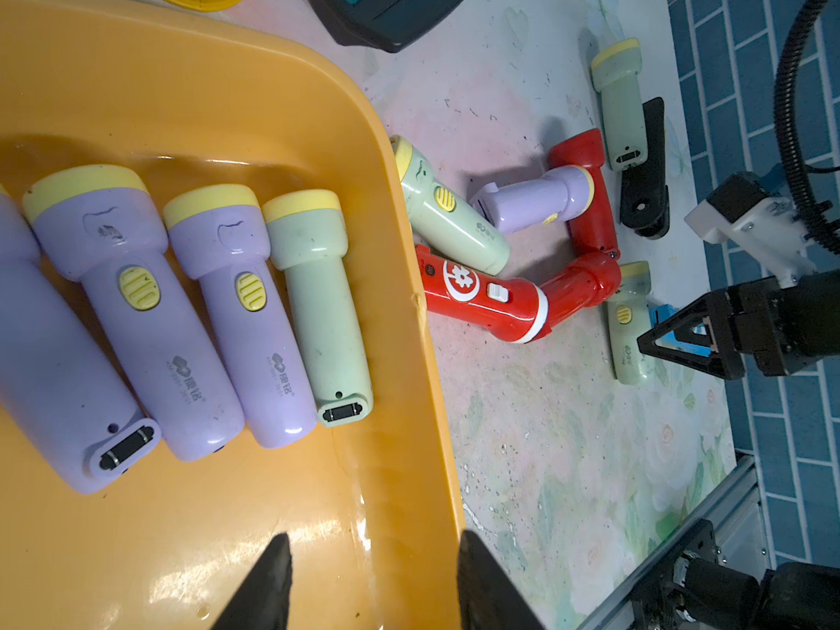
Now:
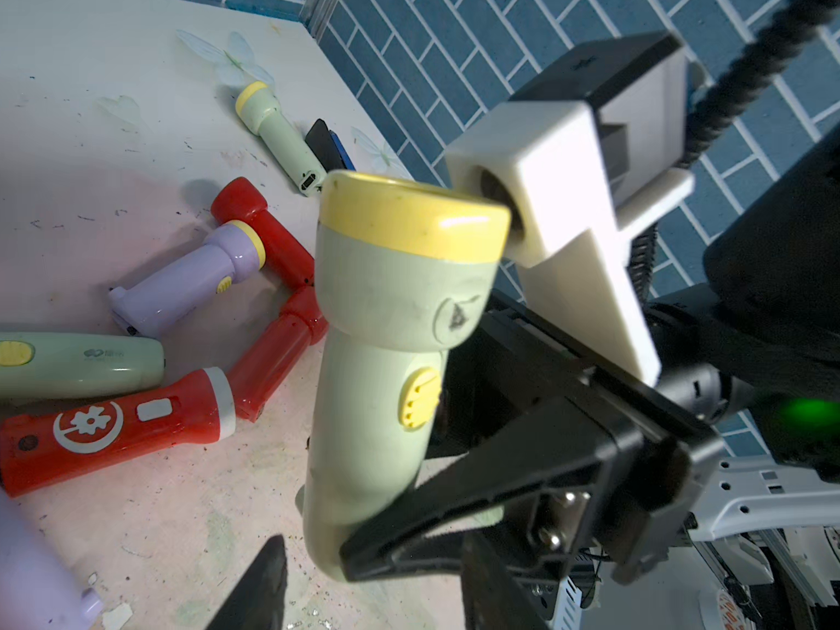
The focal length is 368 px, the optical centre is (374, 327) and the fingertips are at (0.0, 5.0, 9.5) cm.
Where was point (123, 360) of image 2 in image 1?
[491, 244]
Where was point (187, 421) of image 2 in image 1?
[511, 315]
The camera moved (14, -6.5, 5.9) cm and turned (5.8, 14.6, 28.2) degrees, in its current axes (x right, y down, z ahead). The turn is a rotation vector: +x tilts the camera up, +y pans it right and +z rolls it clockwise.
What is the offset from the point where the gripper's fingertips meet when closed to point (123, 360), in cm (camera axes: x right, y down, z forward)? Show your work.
In image 1: (491, 244)
Lens distortion: small
Corrected for the turn = (491, 244) rotated by (-5.8, -14.6, -28.2) degrees = (355, 262)
Shift in x = 355 - 123 = 232 px
Pixels from centre = 355 - 374 = -19 px
Depth = (focal length * move right - pixels from centre * move ahead) / shift = (368 * 14 - (-19) * 5.9) / 232 = (5152 - (-112.1)) / 232 = 5264.1 / 232 = 22.7 cm
Right of the camera = (x - centre x) * depth / focal length = (123 - 374) * 22.7 / 368 = -15.5 cm
Down from the camera = (y - centre y) * depth / focal length = (360 - 327) * 22.7 / 368 = 2.0 cm
From the fingertips = (right, down, depth) - fingertips = (-15.5, 2.0, 22.7) - (0.0, 5.0, 9.5) = (-15.5, -3.0, 13.2) cm
Between the fingers? no
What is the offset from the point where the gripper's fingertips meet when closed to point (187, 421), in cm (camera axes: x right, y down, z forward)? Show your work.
In image 1: (511, 315)
Lens distortion: small
Corrected for the turn = (511, 315) rotated by (-5.8, -14.6, -28.2) degrees = (403, 313)
Shift in x = 403 - 187 = 216 px
Pixels from centre = 403 - 374 = 29 px
Depth = (focal length * move right - pixels from centre * move ahead) / shift = (368 * 14 - 29 * 5.9) / 216 = (5152 - 171.1) / 216 = 4980.9 / 216 = 23.1 cm
Right of the camera: about -11.7 cm
Down from the camera: about 5.5 cm
From the fingertips = (right, down, depth) - fingertips = (-11.7, 5.5, 23.1) - (0.0, 5.0, 9.5) = (-11.7, 0.5, 13.6) cm
Between the fingers? no
